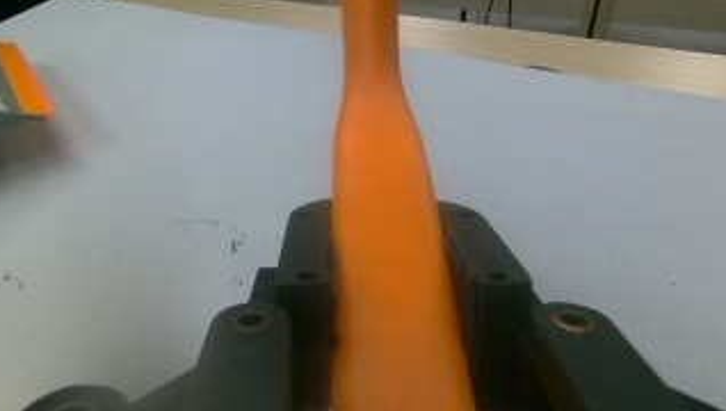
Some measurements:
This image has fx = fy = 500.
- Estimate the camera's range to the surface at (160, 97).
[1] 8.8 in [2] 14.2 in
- [2] 14.2 in
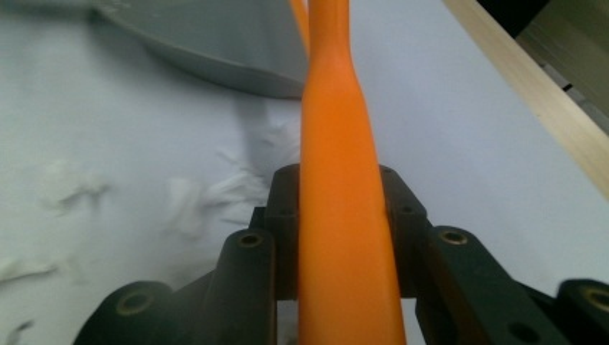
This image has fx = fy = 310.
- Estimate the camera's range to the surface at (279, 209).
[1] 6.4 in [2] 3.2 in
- [2] 3.2 in
